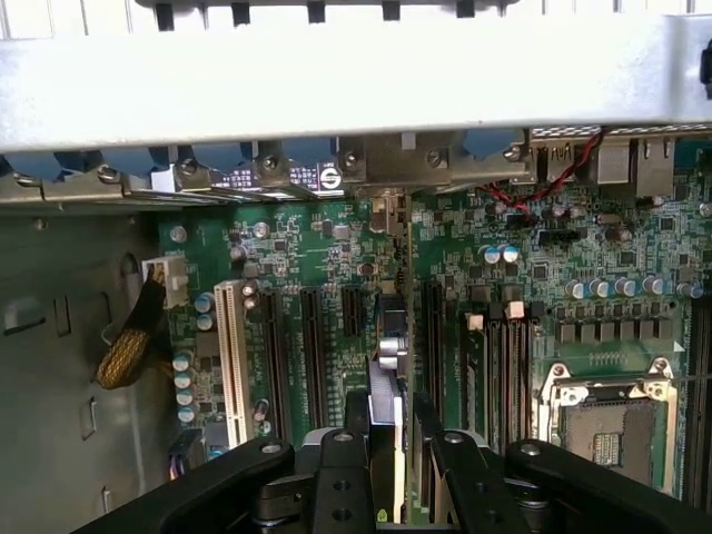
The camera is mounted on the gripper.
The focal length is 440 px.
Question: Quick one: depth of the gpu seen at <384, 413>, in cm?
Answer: 13.2 centimeters

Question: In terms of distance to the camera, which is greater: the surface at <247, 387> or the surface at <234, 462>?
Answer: the surface at <247, 387>

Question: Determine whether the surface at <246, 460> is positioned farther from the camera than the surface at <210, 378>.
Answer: no

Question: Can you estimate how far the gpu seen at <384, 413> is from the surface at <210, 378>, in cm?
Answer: 12.9 centimeters

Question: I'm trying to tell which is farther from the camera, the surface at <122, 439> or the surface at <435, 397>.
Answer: the surface at <435, 397>

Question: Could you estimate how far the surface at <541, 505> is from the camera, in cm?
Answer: 9.4 centimeters

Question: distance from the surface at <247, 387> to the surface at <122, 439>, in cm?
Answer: 6.0 centimeters

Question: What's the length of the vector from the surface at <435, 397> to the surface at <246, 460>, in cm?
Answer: 15.2 centimeters

